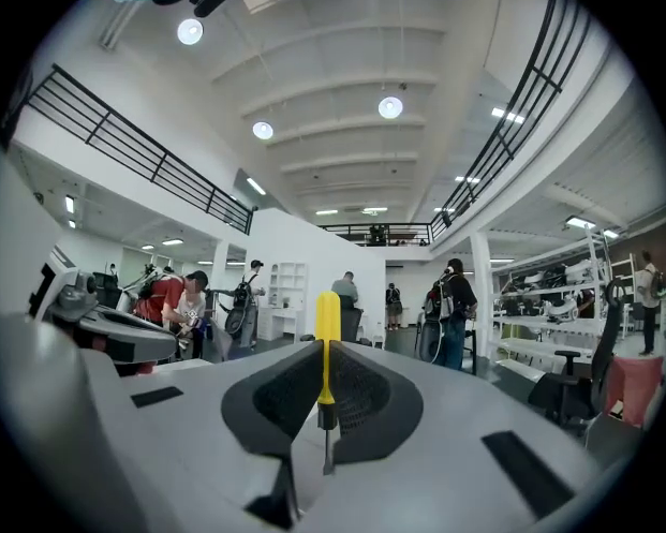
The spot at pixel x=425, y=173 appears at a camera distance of 4.340 meters.
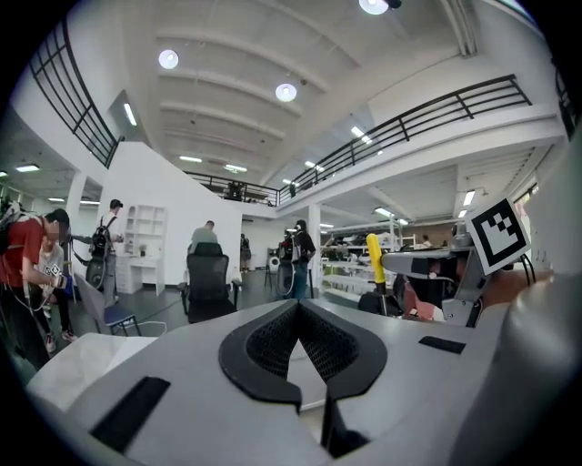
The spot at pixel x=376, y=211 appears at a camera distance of 3.574 meters.
